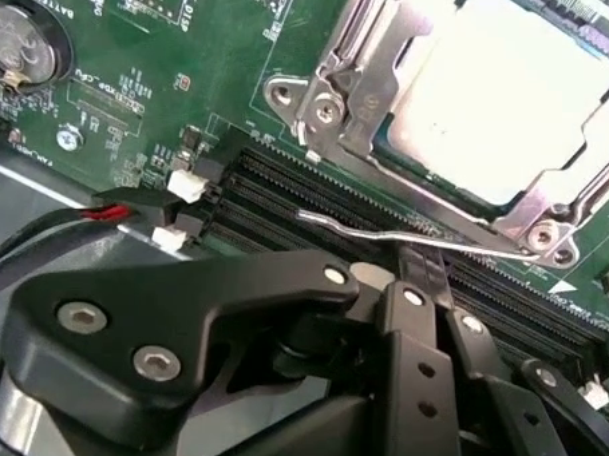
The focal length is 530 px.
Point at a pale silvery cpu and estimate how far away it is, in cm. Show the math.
Location: (517, 94)
Endpoints: (453, 182), (551, 26)
Size in the image = sqrt((551 - 453)**2 + (182 - 26)**2) = 184 px
Actual size ~ 4.3 cm
Depth = focal length * actual size / size in the image = 530 * 4.3 / 184 = 12.4 cm
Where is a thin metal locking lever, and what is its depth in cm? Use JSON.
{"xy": [477, 248], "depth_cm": 15.9}
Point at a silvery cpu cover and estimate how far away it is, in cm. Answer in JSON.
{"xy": [367, 54], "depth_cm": 12.4}
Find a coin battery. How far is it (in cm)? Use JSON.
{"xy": [15, 43], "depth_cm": 13.6}
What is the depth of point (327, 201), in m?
0.155
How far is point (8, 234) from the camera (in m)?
0.152
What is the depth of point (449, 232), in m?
0.159
